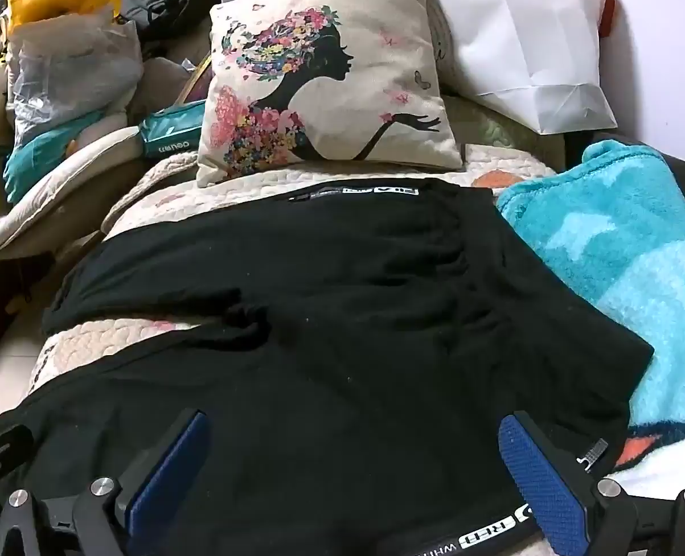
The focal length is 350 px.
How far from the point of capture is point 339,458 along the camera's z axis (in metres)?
0.175

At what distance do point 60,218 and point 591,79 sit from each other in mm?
891

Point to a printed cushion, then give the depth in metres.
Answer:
[325, 71], 0.408 metres

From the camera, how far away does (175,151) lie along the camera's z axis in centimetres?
53.3

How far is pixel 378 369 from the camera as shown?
21.7 centimetres

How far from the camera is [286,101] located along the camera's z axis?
0.420m

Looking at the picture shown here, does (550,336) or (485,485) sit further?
(550,336)

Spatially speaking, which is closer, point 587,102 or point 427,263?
point 427,263

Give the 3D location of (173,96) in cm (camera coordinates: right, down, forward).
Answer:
(-42.8, -47.1, 73.2)

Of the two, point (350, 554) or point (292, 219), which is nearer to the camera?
point (350, 554)

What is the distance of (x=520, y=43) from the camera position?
375 millimetres

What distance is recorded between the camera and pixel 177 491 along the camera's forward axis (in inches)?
3.00

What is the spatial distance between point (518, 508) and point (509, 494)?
1.0cm

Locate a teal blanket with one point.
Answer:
(661, 288)

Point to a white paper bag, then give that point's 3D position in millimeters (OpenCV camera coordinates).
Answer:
(524, 32), at (255, -365, 364)

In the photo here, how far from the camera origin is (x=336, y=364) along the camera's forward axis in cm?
22.2

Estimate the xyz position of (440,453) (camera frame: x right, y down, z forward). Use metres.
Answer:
(0.054, 0.097, 0.171)

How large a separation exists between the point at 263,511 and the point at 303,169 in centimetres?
41.6

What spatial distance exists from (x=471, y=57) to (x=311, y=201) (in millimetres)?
379

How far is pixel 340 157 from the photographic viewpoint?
451 millimetres
